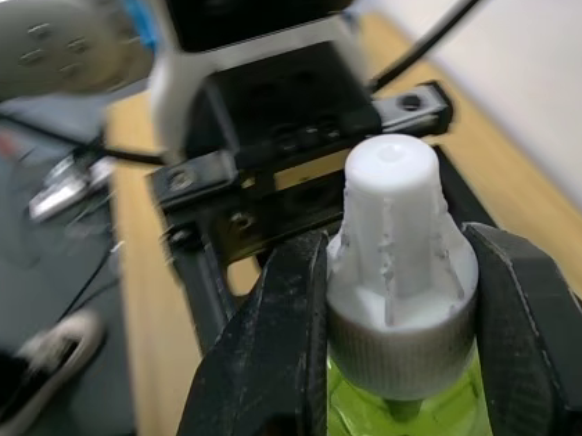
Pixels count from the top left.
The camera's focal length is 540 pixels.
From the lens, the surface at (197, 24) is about 10.8 cm away.
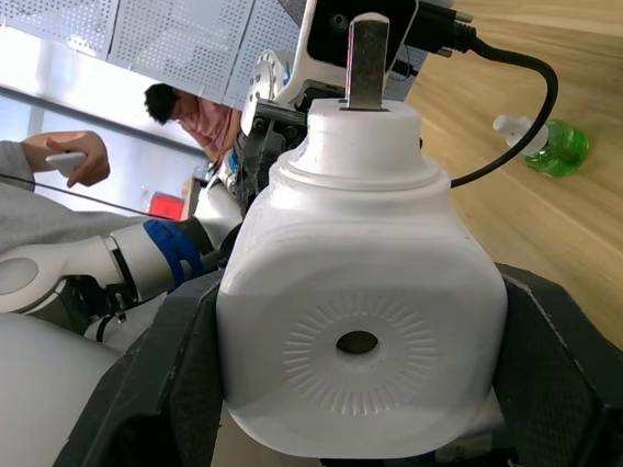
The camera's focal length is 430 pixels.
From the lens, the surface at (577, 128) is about 35.5 cm away.
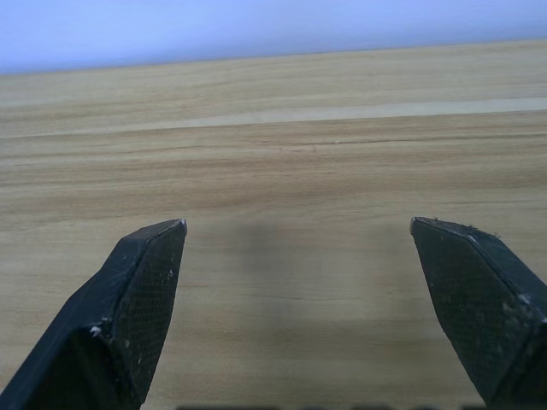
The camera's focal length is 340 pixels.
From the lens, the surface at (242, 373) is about 10.1 cm away.
